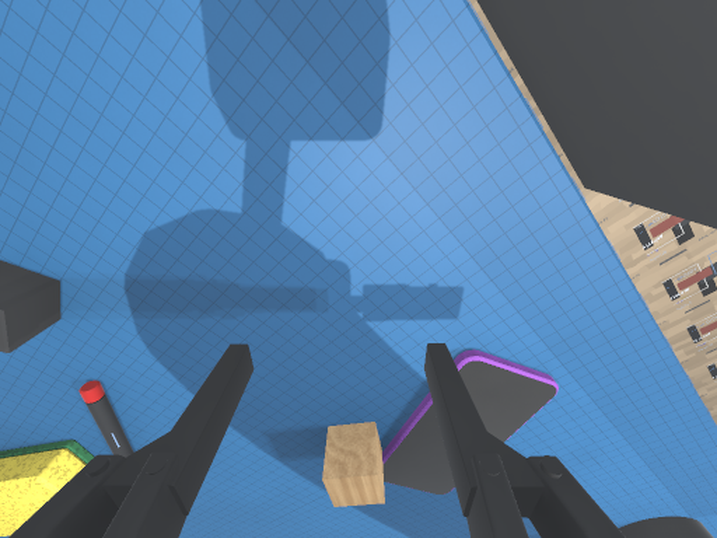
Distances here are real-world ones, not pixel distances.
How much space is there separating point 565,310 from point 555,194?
0.224 ft

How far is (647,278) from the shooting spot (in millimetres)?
1002

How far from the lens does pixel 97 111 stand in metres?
0.114

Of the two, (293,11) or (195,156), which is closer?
(293,11)

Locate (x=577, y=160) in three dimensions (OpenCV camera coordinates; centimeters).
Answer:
(60.5, -29.9, 78.4)

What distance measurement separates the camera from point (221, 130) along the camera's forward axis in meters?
0.117

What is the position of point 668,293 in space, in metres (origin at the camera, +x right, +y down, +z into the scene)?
(1.124, 0.089, 1.030)

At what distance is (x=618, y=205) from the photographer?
88.4cm

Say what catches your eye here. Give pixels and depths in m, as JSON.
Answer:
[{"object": "cube", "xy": [353, 465], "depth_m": 0.180}, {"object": "sponge", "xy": [35, 478], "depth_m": 0.194}, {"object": "pen", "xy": [105, 418], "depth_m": 0.192}, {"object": "block", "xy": [25, 304], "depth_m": 0.137}, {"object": "phone", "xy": [497, 405], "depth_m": 0.181}]

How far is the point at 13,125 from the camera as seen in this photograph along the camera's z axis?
11.7 cm

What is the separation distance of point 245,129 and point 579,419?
272mm

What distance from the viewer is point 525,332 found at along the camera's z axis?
0.164 meters

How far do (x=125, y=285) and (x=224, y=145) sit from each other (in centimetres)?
9.8

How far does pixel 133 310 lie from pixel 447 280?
0.572ft

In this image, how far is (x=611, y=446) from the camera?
21.3 centimetres

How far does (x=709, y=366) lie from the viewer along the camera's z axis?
3.915 feet

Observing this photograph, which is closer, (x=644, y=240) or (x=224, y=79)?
(x=224, y=79)

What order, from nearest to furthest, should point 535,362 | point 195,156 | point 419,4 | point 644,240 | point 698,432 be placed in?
point 419,4
point 195,156
point 535,362
point 698,432
point 644,240
